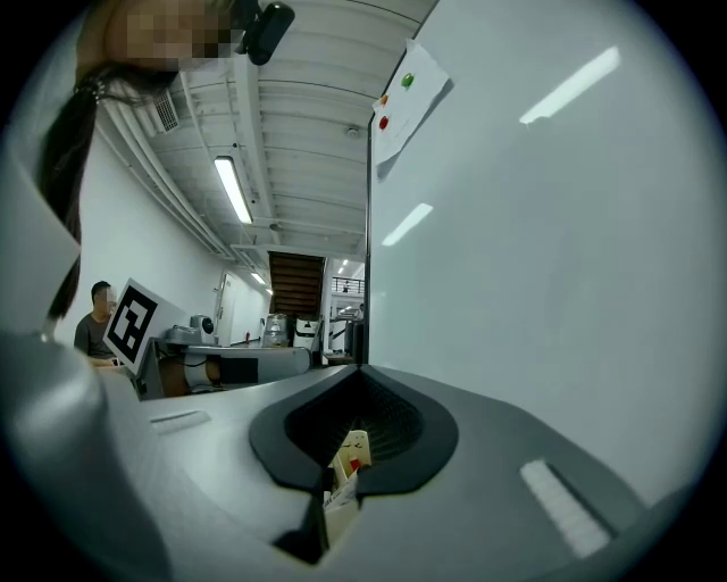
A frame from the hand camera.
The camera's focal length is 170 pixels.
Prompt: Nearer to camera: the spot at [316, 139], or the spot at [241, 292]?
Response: The spot at [316, 139].

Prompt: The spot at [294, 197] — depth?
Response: 2.03 metres.

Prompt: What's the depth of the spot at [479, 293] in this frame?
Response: 0.09 metres.

